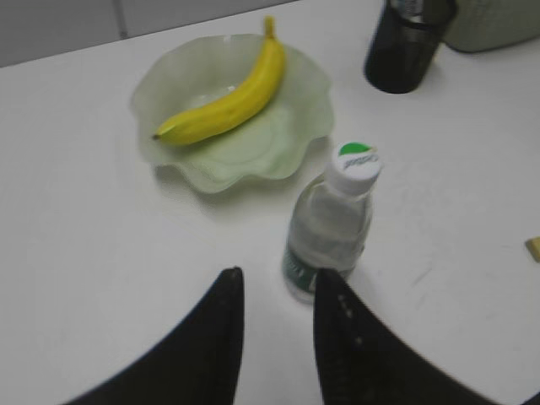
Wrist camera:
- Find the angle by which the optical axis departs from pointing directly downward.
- 33°
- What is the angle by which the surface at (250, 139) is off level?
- 3°
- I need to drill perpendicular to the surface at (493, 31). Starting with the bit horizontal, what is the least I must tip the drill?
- 7°
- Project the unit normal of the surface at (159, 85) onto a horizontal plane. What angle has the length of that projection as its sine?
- 51°
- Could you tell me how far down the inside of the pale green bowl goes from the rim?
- 52 mm
